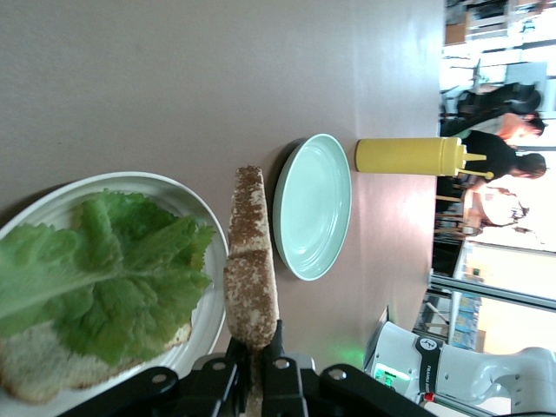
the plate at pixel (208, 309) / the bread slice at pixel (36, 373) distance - 142 mm.
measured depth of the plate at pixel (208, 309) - 318 mm.
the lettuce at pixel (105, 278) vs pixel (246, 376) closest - Pixel (246, 376).
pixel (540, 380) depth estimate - 696 mm.
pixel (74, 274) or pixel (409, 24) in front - Pixel (74, 274).
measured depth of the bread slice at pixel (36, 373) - 201 mm.
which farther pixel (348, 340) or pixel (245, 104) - Pixel (348, 340).
